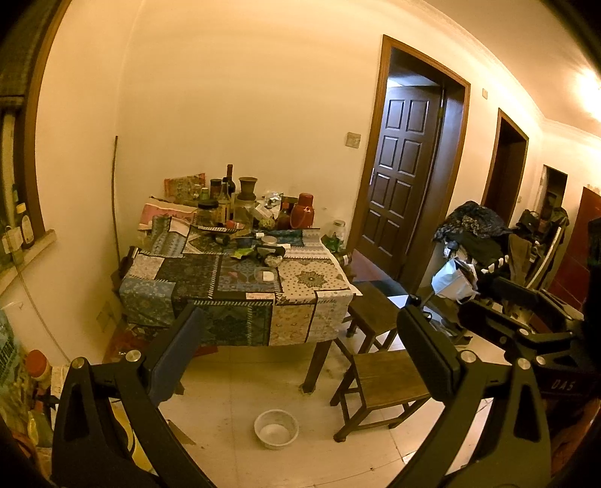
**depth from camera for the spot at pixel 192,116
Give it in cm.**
Around 97.2 centimetres

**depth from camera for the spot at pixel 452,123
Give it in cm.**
Around 134.3 centimetres

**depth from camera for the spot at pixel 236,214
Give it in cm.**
Around 98.8 centimetres

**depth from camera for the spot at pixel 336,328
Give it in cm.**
Around 75.9 centimetres

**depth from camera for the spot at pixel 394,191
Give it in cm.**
Around 205.1 centimetres

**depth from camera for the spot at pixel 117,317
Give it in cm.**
Around 104.5 centimetres

